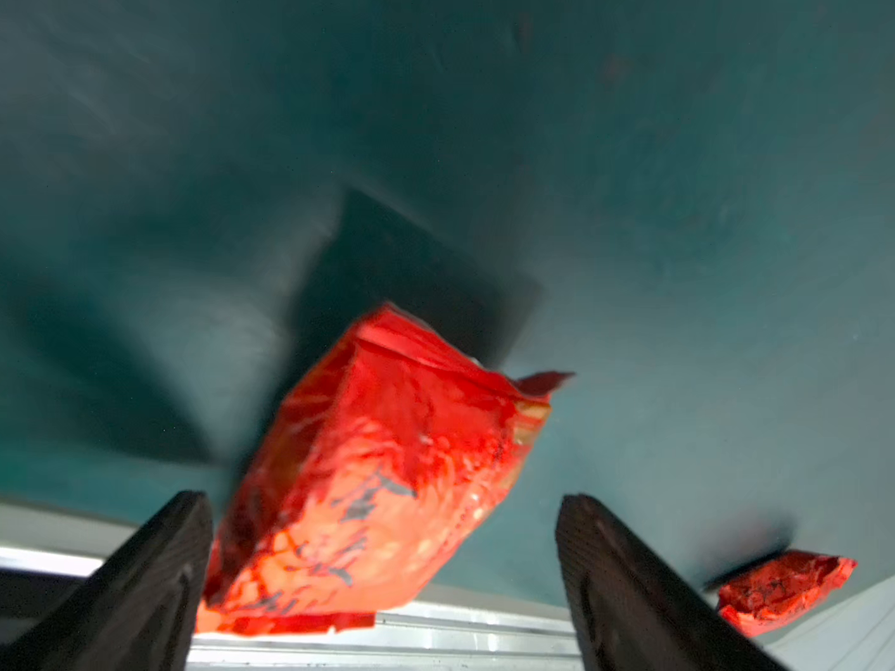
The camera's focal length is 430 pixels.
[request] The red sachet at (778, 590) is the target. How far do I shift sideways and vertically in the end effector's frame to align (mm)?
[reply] 256 mm to the right, then 206 mm down.
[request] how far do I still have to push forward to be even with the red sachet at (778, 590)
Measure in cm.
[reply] 9.8 cm.
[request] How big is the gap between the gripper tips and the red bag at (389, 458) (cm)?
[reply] 2.7 cm.
